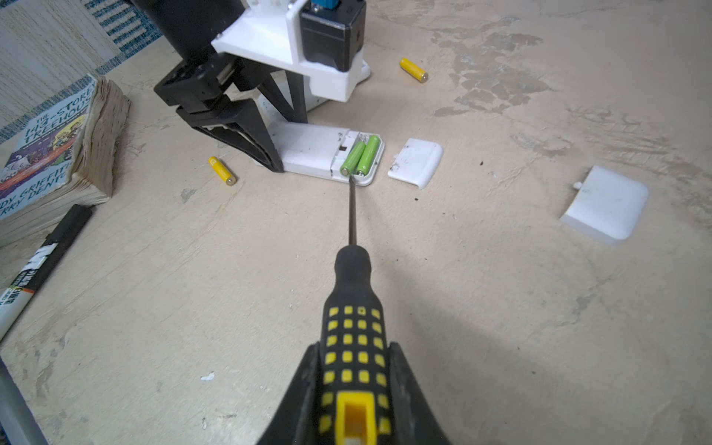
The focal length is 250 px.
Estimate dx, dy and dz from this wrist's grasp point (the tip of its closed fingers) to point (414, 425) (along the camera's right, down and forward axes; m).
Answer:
(0.014, -0.009, -0.041)

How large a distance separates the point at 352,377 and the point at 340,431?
0.012m

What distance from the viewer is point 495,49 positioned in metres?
0.298

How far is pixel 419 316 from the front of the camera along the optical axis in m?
0.166

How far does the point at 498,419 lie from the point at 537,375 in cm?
3.2

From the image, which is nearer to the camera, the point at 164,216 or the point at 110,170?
the point at 164,216

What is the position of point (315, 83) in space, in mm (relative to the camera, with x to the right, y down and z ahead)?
(-24, -82, 162)

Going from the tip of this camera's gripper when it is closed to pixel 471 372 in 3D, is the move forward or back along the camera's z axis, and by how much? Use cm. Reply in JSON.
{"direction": "forward", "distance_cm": 5.2}

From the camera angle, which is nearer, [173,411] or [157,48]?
[173,411]

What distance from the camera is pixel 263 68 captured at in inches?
7.50

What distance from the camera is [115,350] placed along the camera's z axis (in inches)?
7.36

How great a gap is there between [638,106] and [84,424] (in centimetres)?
48.9

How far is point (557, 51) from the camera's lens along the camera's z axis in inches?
10.99

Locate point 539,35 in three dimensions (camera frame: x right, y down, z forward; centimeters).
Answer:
(22.3, -20.6, 29.9)

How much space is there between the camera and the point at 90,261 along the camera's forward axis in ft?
0.766

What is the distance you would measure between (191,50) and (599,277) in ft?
0.989

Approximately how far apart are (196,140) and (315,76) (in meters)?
0.218

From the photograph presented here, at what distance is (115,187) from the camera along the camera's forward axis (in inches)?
11.04

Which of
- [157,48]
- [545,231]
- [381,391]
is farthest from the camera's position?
[157,48]

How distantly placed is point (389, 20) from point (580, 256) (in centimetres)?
37.7

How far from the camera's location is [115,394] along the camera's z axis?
0.562ft

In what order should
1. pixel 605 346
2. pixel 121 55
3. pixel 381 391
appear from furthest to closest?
pixel 121 55 > pixel 605 346 > pixel 381 391

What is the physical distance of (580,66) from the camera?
0.858 ft

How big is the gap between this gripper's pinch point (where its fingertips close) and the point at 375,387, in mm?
28

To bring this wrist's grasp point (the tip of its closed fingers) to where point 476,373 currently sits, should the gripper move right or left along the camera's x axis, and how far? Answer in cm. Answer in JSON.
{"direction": "right", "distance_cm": 7.3}

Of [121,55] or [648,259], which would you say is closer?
[648,259]

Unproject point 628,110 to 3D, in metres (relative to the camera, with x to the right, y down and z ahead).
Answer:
(0.246, -0.091, 0.223)
